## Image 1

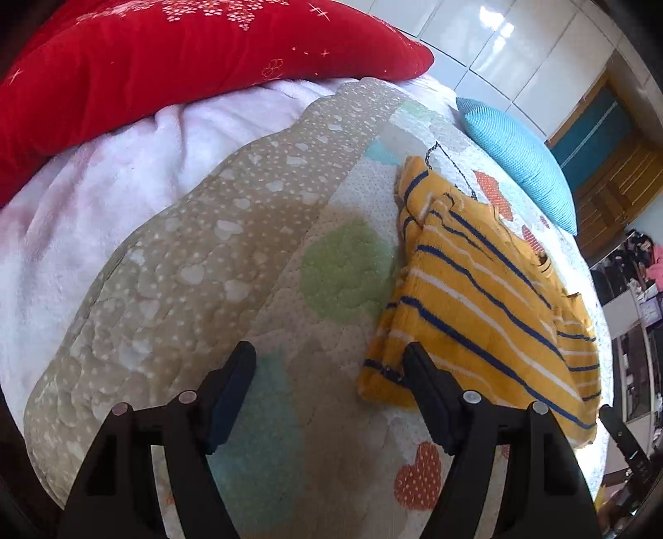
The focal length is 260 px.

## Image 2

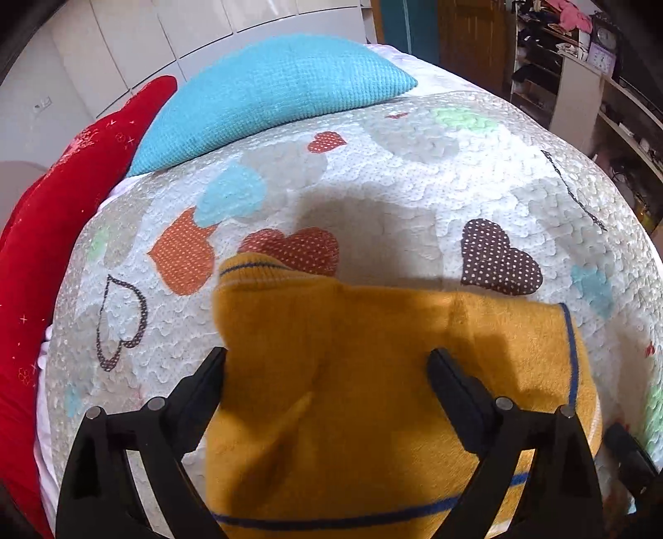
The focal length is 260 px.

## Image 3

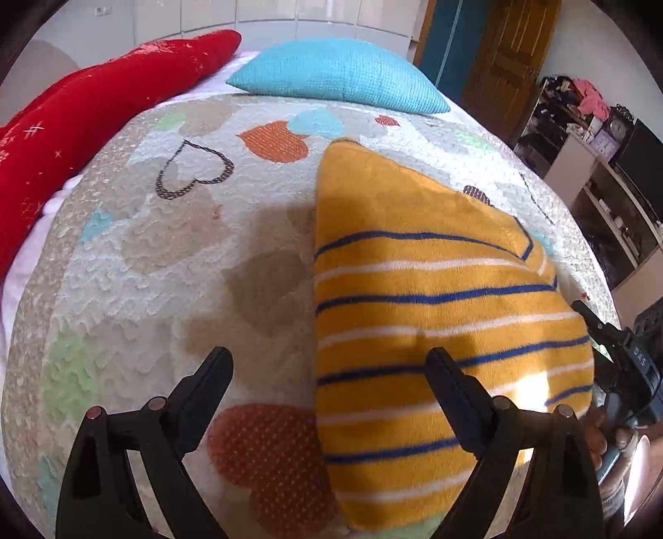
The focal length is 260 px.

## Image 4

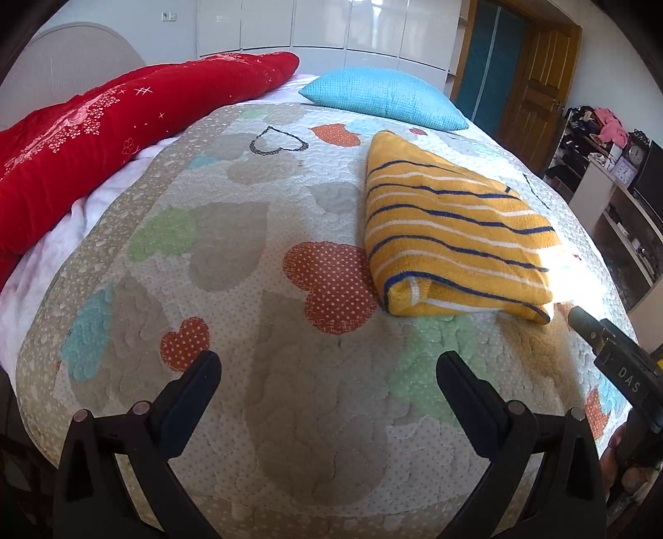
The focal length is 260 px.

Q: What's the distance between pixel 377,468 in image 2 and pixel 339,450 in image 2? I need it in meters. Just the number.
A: 0.019
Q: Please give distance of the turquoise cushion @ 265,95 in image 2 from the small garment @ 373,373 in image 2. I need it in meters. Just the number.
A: 0.330
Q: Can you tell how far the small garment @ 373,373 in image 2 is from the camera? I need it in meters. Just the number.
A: 0.112
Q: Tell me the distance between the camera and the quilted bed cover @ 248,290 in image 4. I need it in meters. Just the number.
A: 0.193
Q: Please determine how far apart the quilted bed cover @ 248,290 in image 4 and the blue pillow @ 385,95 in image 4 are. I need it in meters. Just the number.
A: 0.572
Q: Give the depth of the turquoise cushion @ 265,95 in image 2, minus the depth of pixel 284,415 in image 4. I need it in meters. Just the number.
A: 0.124
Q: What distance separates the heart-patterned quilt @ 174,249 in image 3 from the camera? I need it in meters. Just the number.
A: 0.193
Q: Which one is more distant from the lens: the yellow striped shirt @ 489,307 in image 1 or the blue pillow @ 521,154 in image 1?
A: blue pillow
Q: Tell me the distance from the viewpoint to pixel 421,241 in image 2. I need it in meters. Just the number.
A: 0.185
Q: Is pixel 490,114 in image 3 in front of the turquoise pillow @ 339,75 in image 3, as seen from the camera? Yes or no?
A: no
